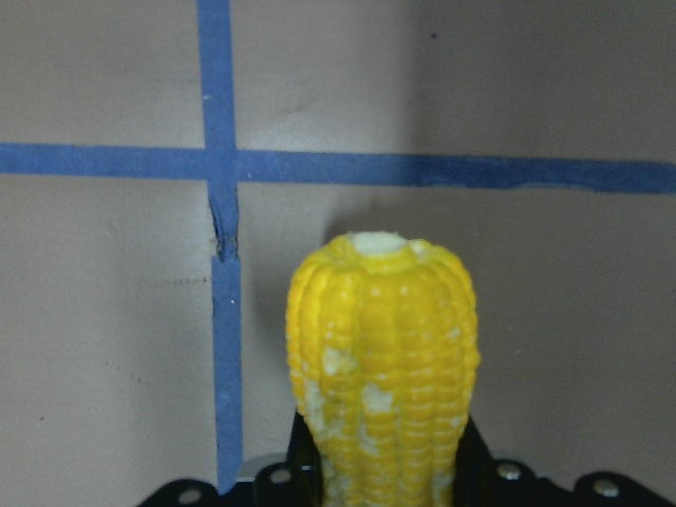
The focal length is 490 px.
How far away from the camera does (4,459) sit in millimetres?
189

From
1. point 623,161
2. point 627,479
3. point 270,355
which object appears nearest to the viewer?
point 627,479

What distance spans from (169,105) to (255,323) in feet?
0.251

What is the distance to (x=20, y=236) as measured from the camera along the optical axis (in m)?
0.164

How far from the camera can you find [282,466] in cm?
11.5

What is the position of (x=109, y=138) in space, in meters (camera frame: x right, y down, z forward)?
(-0.073, -0.037, 0.155)

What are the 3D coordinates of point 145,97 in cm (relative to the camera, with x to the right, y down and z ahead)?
(-6.0, -4.9, 15.1)

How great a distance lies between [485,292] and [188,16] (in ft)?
0.416

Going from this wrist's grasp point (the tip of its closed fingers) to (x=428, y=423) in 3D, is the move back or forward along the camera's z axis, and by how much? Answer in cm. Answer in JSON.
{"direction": "back", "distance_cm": 4.7}

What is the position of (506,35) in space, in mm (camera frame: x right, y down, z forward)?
(49, -65, 144)

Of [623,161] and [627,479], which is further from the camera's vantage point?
[623,161]

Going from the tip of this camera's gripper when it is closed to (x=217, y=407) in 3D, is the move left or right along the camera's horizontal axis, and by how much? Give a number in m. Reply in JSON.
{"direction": "left", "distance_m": 0.058}

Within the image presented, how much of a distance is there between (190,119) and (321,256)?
64 millimetres

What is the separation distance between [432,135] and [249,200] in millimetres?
61

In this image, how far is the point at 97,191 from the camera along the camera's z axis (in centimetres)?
15.9

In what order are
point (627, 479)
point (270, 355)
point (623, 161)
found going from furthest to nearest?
point (270, 355)
point (623, 161)
point (627, 479)

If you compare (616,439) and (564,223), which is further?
(616,439)

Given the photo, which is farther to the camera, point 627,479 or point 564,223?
point 564,223

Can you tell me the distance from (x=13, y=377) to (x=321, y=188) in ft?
0.438

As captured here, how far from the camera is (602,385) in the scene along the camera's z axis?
0.570 feet

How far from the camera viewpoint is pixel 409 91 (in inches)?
5.85

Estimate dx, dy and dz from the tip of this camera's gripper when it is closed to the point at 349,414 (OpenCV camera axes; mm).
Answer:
(-11, -21, -49)

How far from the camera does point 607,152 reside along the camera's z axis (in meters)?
0.152

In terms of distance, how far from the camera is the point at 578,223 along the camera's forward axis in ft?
0.519

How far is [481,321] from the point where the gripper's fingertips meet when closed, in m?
0.050

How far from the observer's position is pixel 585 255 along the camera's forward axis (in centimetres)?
16.1

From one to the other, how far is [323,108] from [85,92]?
0.074m
